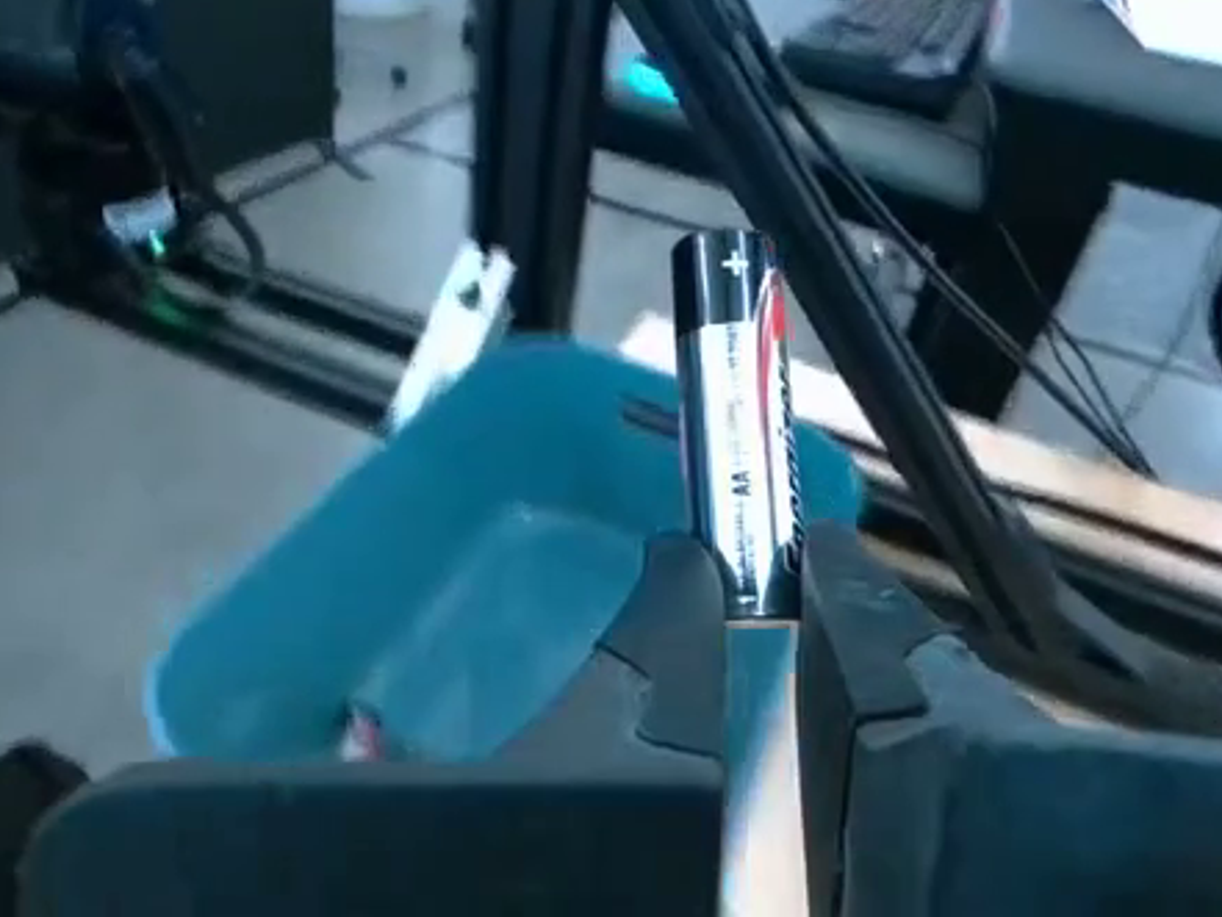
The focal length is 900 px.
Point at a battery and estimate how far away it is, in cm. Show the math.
Location: (732, 361)
Endpoints: (683, 429), (791, 422)
Size in the image = sqrt((791 - 683)^2 + (429 - 422)^2) = 108 px
Physical size: about 1.3 cm
Depth = focal length * physical size / size in the image = 900 * 1.3 / 108 = 10.8 cm
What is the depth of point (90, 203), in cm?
42.3
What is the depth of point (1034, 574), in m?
0.324
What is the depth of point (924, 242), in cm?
65.2
